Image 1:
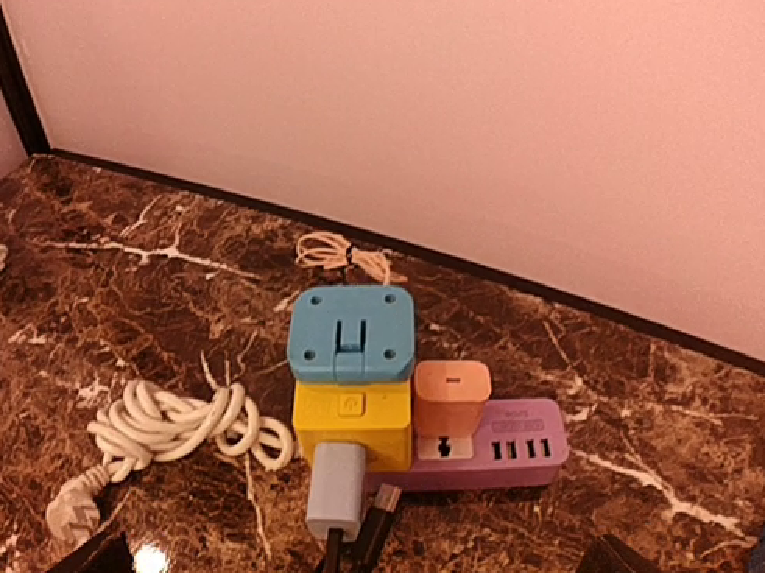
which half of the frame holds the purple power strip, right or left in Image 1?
Right.

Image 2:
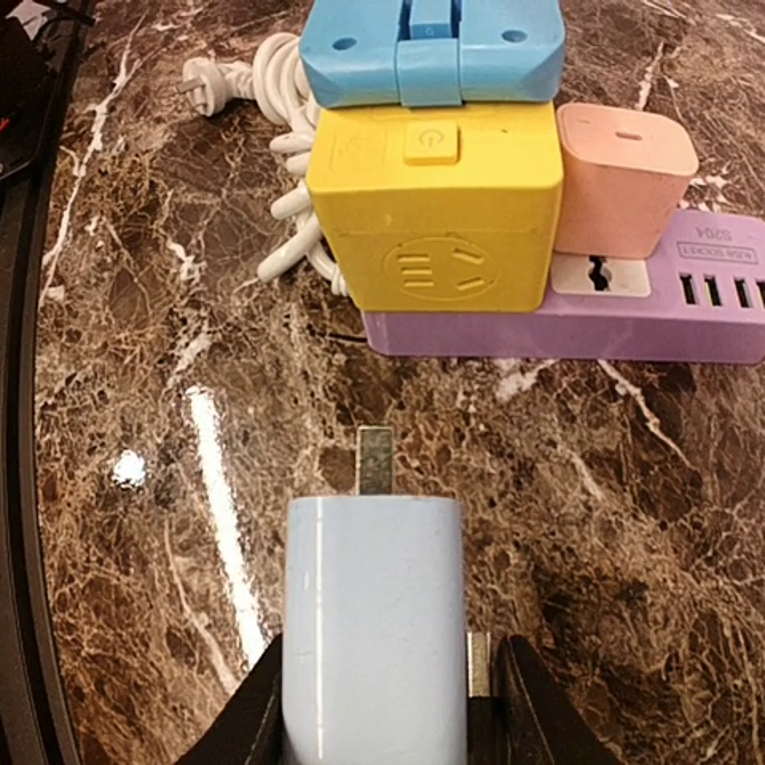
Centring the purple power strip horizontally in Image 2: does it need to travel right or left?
Left.

